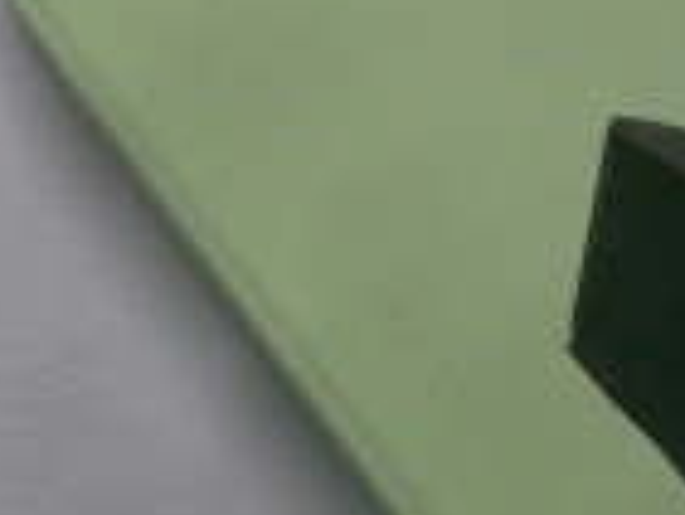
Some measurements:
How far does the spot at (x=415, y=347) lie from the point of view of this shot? 17.0 cm.
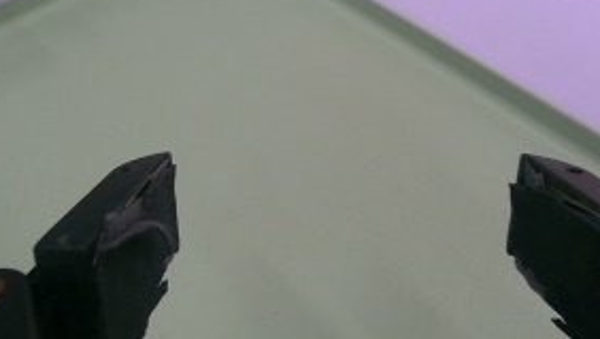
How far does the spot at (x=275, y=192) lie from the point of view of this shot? 21.4 cm.
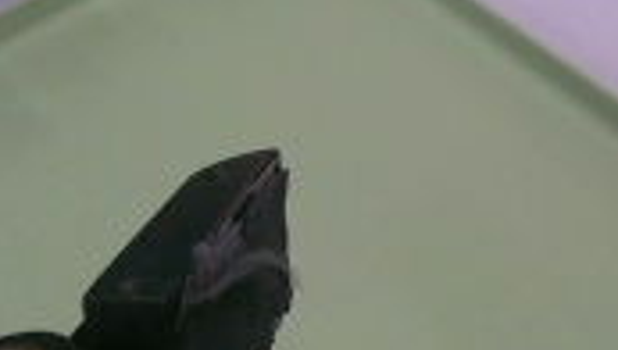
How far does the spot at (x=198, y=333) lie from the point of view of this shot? 7.4 cm.
